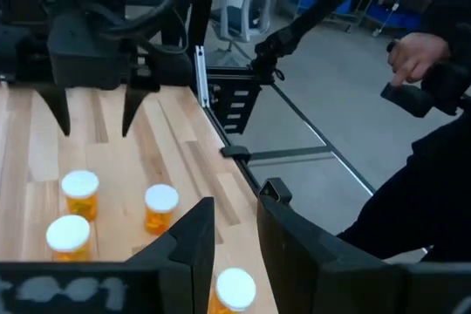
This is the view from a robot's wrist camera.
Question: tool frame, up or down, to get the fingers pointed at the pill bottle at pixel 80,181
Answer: In the tool frame, pointing straight at the pill bottle at pixel 80,181 requires the gripper to move down.

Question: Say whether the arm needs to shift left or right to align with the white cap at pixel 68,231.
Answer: Looks like left.

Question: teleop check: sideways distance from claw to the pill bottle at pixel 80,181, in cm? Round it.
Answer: 19 cm left to line up with the pill bottle at pixel 80,181.

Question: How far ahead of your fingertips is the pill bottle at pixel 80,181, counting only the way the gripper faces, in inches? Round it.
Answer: 10 in.

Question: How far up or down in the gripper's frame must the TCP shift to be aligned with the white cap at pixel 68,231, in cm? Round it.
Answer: The gripper's vertical error to the white cap at pixel 68,231, expressed in its own frame, is 13 cm down.

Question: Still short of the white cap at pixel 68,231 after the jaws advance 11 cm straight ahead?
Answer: yep

